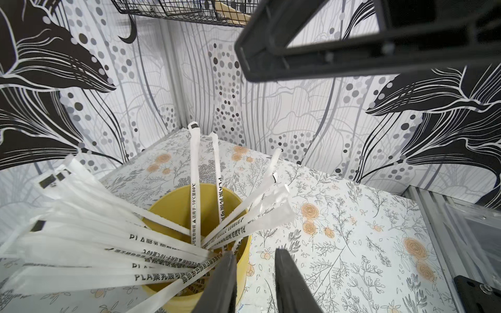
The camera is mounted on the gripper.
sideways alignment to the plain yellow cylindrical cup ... left: 3.8 in
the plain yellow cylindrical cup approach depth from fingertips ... 4.0 in
